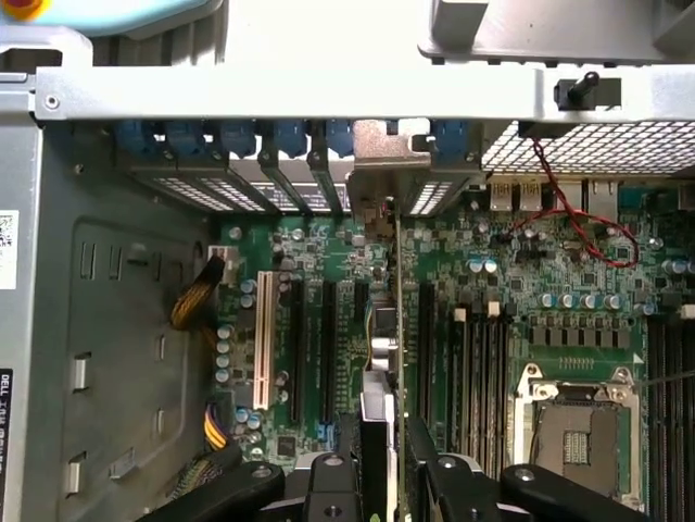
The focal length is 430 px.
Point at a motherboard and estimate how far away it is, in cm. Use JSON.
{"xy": [534, 345], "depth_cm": 27.0}
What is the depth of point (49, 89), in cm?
13.4
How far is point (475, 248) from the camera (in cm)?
27.6
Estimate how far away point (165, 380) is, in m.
0.23
